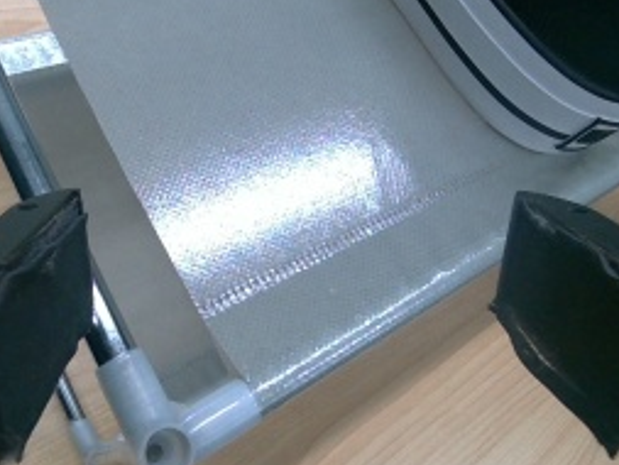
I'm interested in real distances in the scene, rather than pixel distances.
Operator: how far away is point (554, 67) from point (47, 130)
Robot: 0.288 metres.
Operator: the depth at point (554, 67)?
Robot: 0.172 metres.
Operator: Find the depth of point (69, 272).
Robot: 0.090 metres.
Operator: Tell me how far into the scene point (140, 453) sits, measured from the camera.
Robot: 0.108 metres.
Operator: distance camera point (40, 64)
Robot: 0.338 metres.
